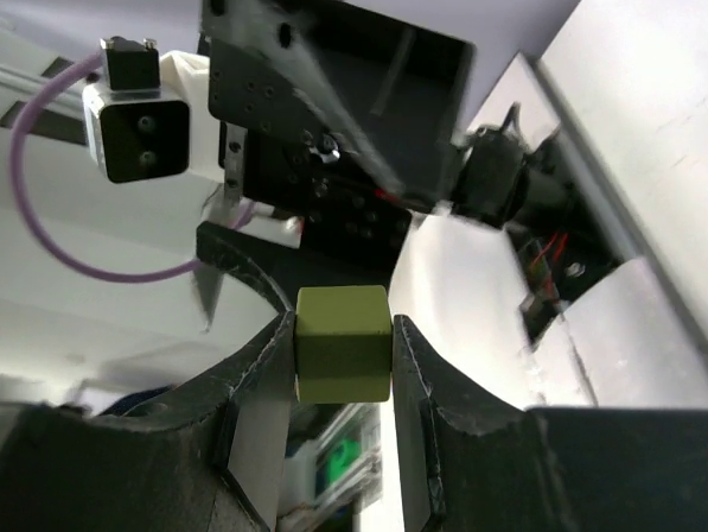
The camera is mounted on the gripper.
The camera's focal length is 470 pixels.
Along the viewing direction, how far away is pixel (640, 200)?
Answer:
39.2 centimetres.
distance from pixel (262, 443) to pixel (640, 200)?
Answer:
40.8 centimetres.
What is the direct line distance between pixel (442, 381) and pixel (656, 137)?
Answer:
41.3 centimetres.
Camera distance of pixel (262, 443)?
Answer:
9.6 centimetres.
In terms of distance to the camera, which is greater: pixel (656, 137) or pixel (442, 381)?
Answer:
Pixel (656, 137).
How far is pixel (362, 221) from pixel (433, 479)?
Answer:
17.8 centimetres.
